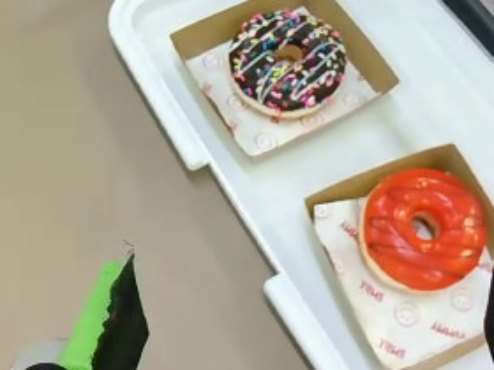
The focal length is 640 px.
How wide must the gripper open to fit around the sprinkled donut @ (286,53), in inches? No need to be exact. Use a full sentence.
The width of the sprinkled donut @ (286,53) is 4 in.
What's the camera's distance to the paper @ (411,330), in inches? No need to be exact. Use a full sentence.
Seen from the camera, the paper @ (411,330) lies at a depth of 17 in.
